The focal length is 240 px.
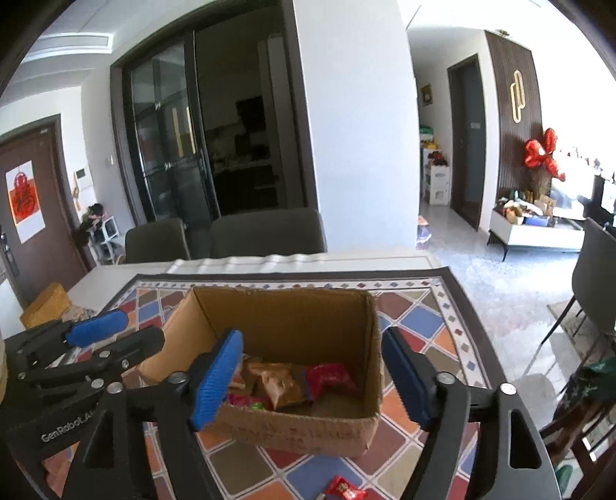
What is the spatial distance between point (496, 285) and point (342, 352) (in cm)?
184.1

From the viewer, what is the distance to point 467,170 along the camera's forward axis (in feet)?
8.096

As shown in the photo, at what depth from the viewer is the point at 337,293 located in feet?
0.839

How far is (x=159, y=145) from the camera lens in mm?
1349

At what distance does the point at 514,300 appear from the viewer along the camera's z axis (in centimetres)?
128.2

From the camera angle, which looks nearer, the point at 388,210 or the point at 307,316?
the point at 307,316

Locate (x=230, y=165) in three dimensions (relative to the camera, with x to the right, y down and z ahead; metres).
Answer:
(-1.186, -1.478, 3.149)

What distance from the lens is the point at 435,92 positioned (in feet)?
8.205

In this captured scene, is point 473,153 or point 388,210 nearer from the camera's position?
point 388,210

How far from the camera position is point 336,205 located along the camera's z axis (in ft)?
4.369

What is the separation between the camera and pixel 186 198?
1562mm

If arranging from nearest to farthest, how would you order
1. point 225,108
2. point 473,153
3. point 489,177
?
1. point 489,177
2. point 473,153
3. point 225,108

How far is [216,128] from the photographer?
2867 mm

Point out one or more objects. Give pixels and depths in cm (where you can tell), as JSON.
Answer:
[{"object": "open cardboard box", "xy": [285, 319], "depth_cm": 28.7}, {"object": "loose red snack", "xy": [342, 490]}]

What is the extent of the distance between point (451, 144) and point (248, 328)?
345.8 centimetres

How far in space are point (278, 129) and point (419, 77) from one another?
352.8cm

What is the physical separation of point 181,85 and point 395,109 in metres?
1.401

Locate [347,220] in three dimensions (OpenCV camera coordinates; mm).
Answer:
(214, -261, 1374)
